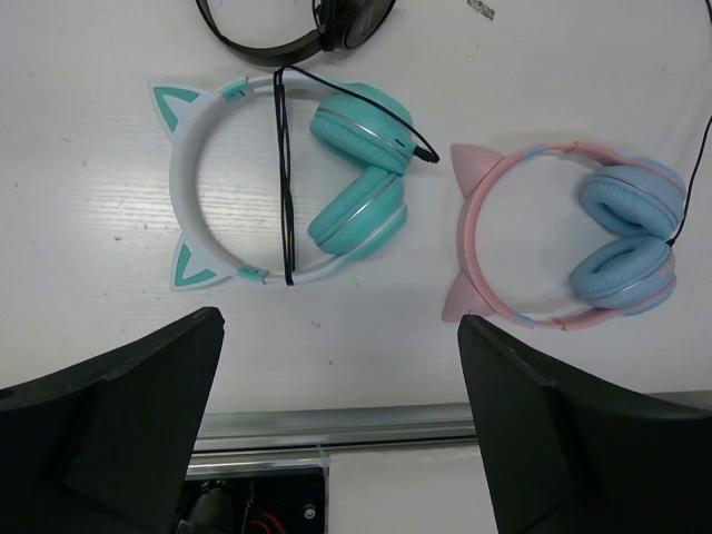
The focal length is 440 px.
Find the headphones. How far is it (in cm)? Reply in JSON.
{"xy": [634, 195], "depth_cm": 37.4}
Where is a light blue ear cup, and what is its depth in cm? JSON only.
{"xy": [372, 199], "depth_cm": 33.1}
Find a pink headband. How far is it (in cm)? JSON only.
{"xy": [478, 166], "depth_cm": 42.1}
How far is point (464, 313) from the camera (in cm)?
43.1
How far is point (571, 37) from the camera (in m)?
0.42
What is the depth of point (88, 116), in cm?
36.5
